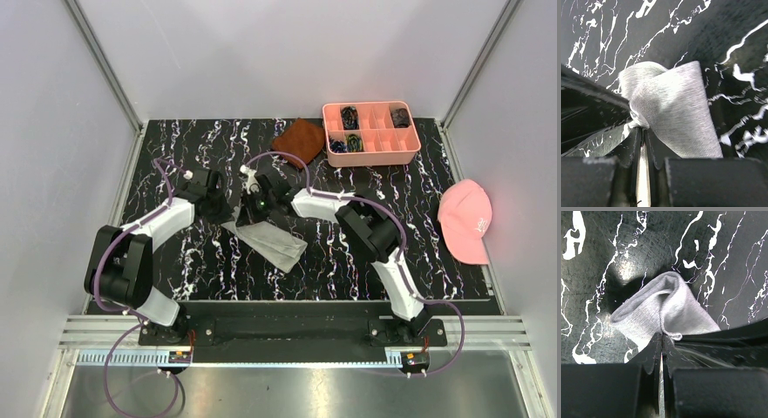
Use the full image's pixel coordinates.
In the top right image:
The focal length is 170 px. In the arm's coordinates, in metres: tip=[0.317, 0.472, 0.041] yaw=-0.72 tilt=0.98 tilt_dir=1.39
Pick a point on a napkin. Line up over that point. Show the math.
Napkin: pixel (680, 104)
Where the gripper would land: (643, 127)
Gap right in the picture ~ 0.034 m
Gap up in the picture ~ 0.022 m
Picture right, in the arm's axes = (cos(yaw), sin(yaw)) = (cos(-0.72), sin(-0.72)) = (0.752, -0.659)
Picture up, in the arm's axes = (-sin(yaw), cos(yaw)) = (0.659, 0.752)
Move = gap right * picture right + gap up * picture up = 0.034 * (0.752, -0.659) + 0.022 * (0.659, 0.752) = (0.040, -0.006) m
Goal = tip + move = (0.317, 0.472) + (0.040, -0.006) = (0.357, 0.466) m
Length of the move = sqrt(0.040**2 + (-0.006)**2) = 0.040 m
Lined up to begin with (within 0.02 m)? 0.040 >= 0.02, so no
